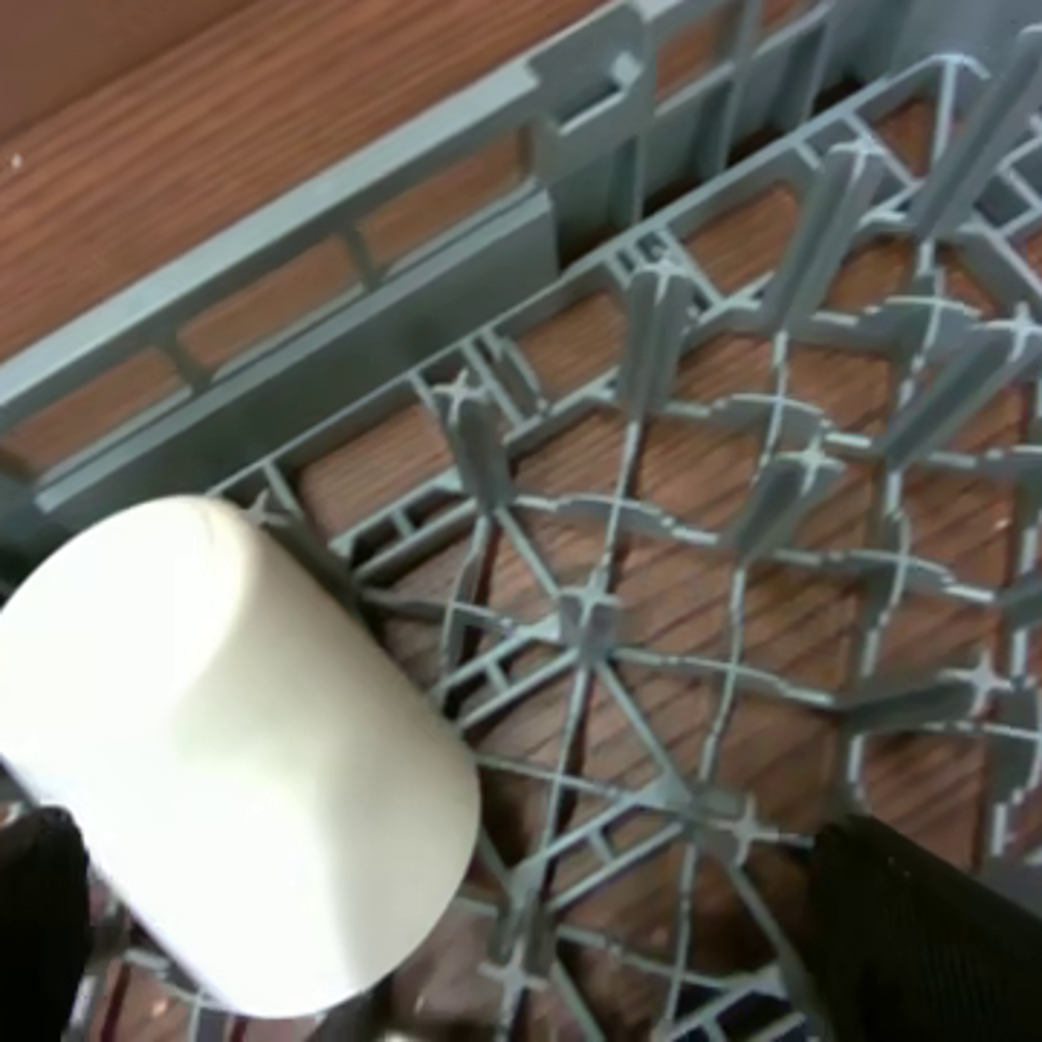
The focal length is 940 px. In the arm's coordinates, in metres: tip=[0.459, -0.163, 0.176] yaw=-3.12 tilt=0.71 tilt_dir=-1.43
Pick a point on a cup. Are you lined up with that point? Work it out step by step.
Cup: pixel (224, 756)
Spot straight below the gripper: (512, 813)
Offset right in the picture ≈ -0.042 m
Offset up in the picture ≈ 0.012 m
Picture right, in the arm's axes = (cos(yaw), sin(yaw)) = (cos(-3.12), sin(-3.12)) = (-1.000, -0.022)
Picture up, in the arm's axes = (-sin(yaw), cos(yaw)) = (0.022, -1.000)
Move = offset right · picture right + offset up · picture up = -0.042 · (-1.000, -0.022) + 0.012 · (0.022, -1.000) = (0.042, -0.011) m
Goal = tip + move = (0.459, -0.163) + (0.042, -0.011) = (0.501, -0.174) m
Length of the move = √(0.042² + (-0.011)²) = 0.043 m
Lined up (within 0.02 m)? 0.043 ≥ 0.02, so no
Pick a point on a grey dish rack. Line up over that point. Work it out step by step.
Grey dish rack: pixel (890, 496)
Spot straight below the gripper: (512, 813)
Offset right in the picture ≈ 0.109 m
Offset up in the picture ≈ 0.087 m
Picture right, in the arm's axes = (cos(yaw), sin(yaw)) = (cos(-3.12), sin(-3.12)) = (-1.000, -0.022)
Picture up, in the arm's axes = (-sin(yaw), cos(yaw)) = (0.022, -1.000)
Move = offset right · picture right + offset up · picture up = 0.109 · (-1.000, -0.022) + 0.087 · (0.022, -1.000) = (-0.107, -0.089) m
Goal = tip + move = (0.459, -0.163) + (-0.107, -0.089) = (0.352, -0.252) m
Length of the move = √((-0.107)² + (-0.089)²) = 0.139 m
Lined up already (within 0.02 m)? 0.139 ≥ 0.02, so no
